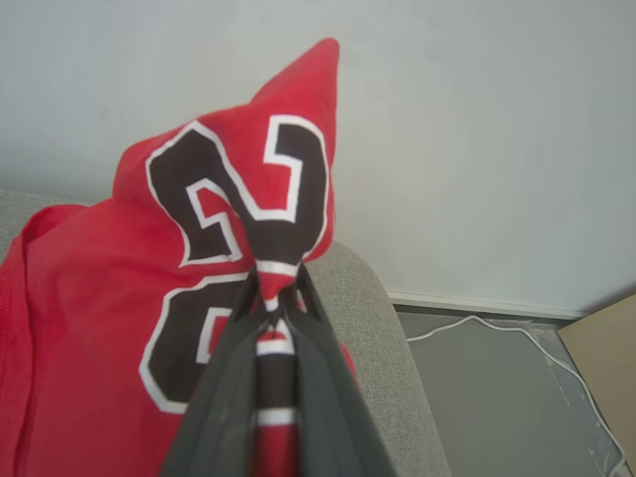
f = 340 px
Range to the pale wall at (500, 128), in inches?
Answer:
about 15.1 in
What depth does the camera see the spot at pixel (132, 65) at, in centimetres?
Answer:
about 27.8 cm
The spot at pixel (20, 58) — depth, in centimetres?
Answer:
about 25.0 cm
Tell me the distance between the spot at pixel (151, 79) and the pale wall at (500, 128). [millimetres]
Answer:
about 367 mm
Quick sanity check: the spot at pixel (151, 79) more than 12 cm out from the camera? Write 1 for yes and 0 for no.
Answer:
1
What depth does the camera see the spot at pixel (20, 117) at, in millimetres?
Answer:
about 294 mm
